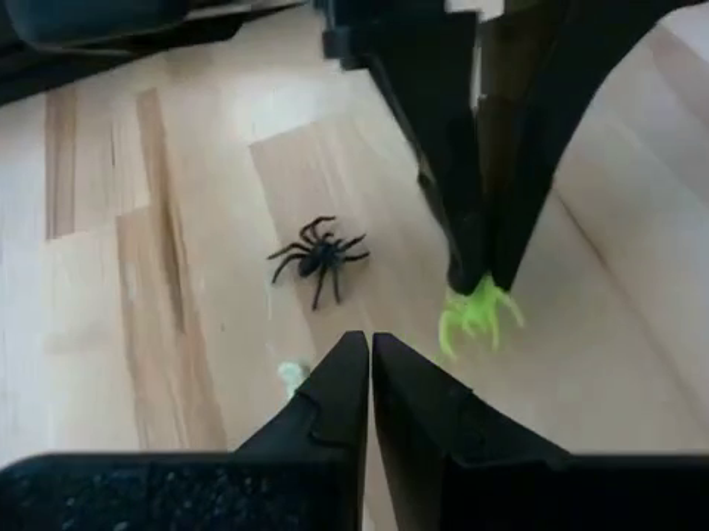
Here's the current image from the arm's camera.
[request] How far off is the surface at (206, 322) from the surface at (315, 93), in cm? Answer in JSON.
[reply] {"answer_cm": 10.9}
[request] In the actual world, the surface at (211, 484) is how far from the surface at (161, 292), in cm? Answer in JSON.
[reply] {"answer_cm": 14.0}
[request] What distance is the surface at (161, 292) from the camera at, in cm? Answer in JSON.
[reply] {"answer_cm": 16.2}
[request] I want to know how far the surface at (315, 93) is from the camera. I need it in cm. Answer in JSON.
[reply] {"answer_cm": 20.3}
[request] Please estimate how far the surface at (294, 427) lies from the surface at (387, 248). I need it in cm. Answer in JSON.
[reply] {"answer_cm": 10.4}
[request] Camera-to-surface at (211, 484) range, in cm? Answer in JSON.
[reply] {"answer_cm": 3.4}
[request] farther from camera: the surface at (294, 427) than the surface at (206, 322)? Answer in JSON.
[reply] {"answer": false}
